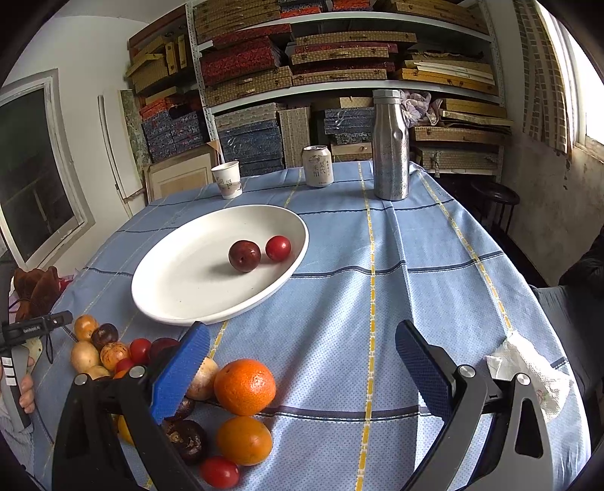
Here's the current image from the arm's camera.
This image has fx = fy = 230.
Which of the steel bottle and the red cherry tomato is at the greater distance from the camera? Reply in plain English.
Between the steel bottle and the red cherry tomato, the one lying at greater depth is the steel bottle.
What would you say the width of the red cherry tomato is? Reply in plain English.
A grasp on the red cherry tomato requires a jaw opening of about 0.032 m.
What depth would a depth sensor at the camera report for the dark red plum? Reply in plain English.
The picture puts the dark red plum at a depth of 0.267 m.
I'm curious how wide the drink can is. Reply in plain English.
The width across the drink can works out to 0.063 m.
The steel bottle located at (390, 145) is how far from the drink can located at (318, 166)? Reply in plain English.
The drink can and the steel bottle sit about 0.171 m from each other.
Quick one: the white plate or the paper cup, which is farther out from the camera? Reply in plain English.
Looking at the paper cup and the white plate, the one further back is the paper cup.
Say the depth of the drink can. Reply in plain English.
The camera's distance to the drink can comes out to 0.475 m.
